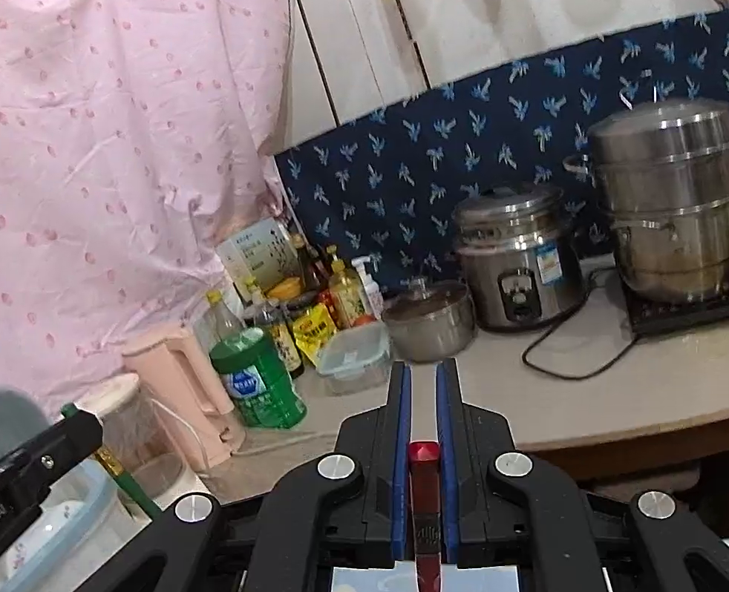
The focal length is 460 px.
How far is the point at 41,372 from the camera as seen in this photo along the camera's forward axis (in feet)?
2.002

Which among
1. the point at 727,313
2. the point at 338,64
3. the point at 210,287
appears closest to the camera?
the point at 727,313

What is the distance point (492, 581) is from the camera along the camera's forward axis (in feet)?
1.407

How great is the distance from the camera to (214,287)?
106.6cm

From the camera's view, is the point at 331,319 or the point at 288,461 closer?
the point at 288,461

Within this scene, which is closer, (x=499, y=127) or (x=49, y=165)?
(x=49, y=165)

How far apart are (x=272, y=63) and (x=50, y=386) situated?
973mm

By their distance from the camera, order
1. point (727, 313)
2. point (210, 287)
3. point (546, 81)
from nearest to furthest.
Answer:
1. point (727, 313)
2. point (546, 81)
3. point (210, 287)

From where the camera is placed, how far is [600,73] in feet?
2.704

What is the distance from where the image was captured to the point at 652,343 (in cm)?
65.6

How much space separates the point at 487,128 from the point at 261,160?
0.600 metres

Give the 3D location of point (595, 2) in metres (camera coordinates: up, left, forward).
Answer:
(0.714, -0.544, 0.846)

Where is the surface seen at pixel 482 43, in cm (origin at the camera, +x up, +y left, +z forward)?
(63.5, -28.2, 100.5)

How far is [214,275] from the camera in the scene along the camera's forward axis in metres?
1.081

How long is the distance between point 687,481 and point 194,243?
132.7 centimetres

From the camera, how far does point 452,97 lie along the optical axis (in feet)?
3.242

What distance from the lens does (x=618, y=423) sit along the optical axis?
535 mm

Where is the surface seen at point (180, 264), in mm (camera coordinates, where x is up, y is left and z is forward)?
(63, 407, 958)

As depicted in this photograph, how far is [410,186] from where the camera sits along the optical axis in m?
1.140

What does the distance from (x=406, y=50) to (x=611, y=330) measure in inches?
33.92

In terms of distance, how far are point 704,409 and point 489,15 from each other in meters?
1.004

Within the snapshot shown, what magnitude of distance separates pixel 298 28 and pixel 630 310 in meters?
1.144

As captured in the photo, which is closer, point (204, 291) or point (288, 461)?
point (288, 461)
